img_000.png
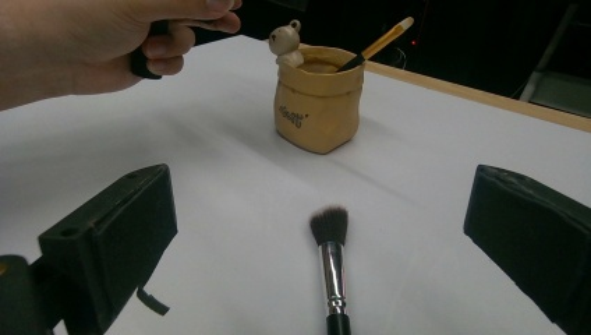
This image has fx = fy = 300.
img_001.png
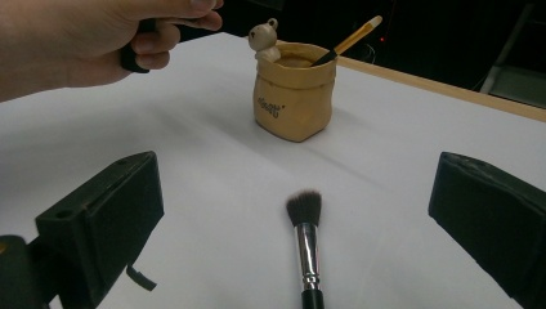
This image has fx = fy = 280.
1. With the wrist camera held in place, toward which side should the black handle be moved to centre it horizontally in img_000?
right
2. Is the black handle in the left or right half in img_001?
left
